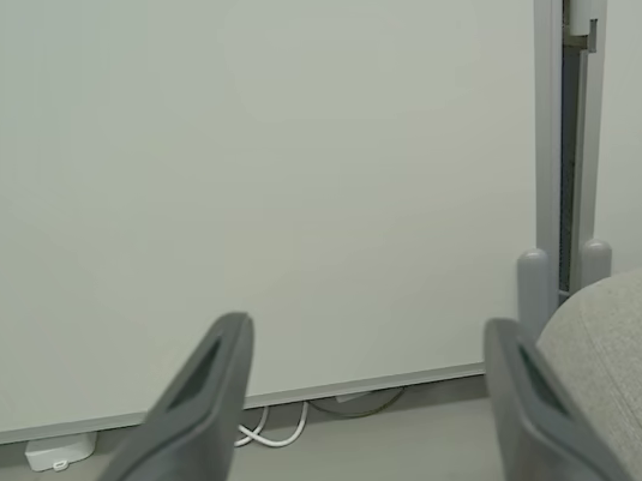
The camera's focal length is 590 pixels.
How far from the camera would you say the spot at (576, 59) is (millimetres)? A rough figure will do. Leave out the unit.
Answer:
644
How far from the camera would you say the spot at (478, 19) is (millimetres)? A rough figure will do. Leave out the unit.
Answer:
628
How far from the camera would you say the spot at (557, 410) is (millimetres)? A rough figure will do. Leave out the unit.
Answer:
79
How far from the camera would you say the spot at (119, 392) is (millimetres)? A rough figure will do. Leave out the unit.
Answer:
824
How far from the camera would you say the spot at (115, 330) is (millimetres)? A rough figure will do. Leave out the unit.
Answer:
786
How far from the camera would you say the spot at (577, 479) is (millimetres)? A rough figure will do. Leave out the unit.
Answer:
65
